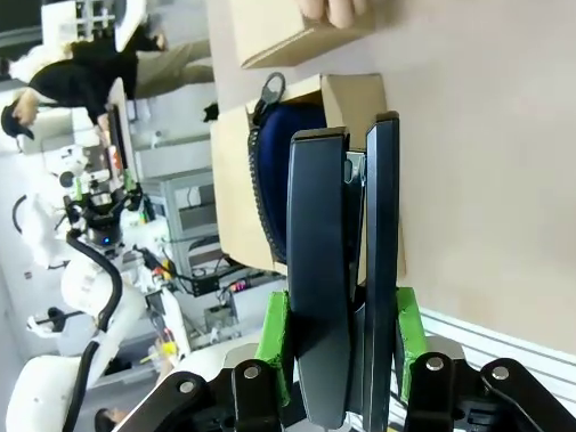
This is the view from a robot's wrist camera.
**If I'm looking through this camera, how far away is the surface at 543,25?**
267 millimeters, roughly.

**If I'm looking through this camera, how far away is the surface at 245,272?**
2480 millimeters, roughly.

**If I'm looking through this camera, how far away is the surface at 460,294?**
418 millimeters, roughly.

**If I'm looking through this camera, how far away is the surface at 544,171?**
304 millimeters, roughly.

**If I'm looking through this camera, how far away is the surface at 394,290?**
135 millimeters, roughly.

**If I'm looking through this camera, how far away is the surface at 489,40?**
317 millimeters, roughly.

